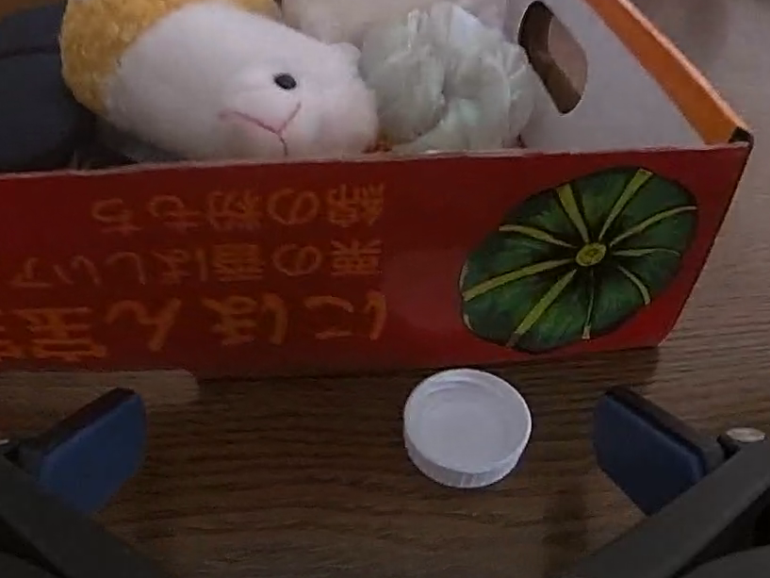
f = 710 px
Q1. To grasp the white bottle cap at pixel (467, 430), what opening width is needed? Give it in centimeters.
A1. About 3.1 cm.

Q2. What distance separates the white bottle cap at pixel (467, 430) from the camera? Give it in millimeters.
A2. Estimated at 160 mm.

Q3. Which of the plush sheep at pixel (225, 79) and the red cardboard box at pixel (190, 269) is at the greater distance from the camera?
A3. The plush sheep is more distant.

